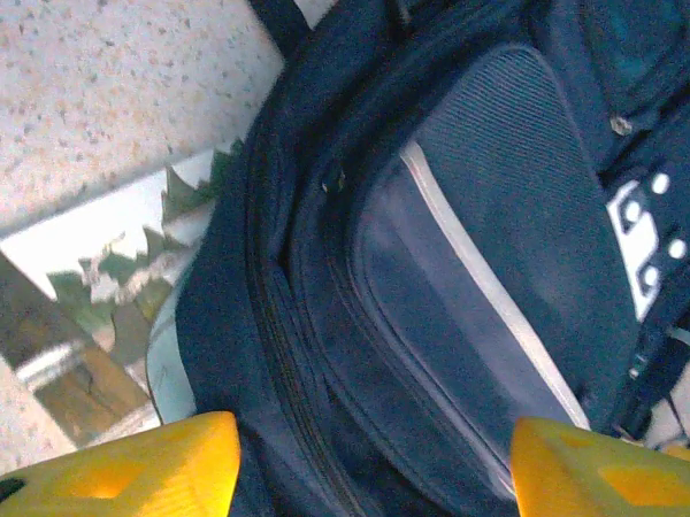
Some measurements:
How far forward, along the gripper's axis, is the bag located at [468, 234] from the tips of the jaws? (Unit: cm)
12.0 centimetres
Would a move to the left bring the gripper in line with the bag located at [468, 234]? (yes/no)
no
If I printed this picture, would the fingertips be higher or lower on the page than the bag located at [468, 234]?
lower
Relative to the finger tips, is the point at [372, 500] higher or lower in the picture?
lower
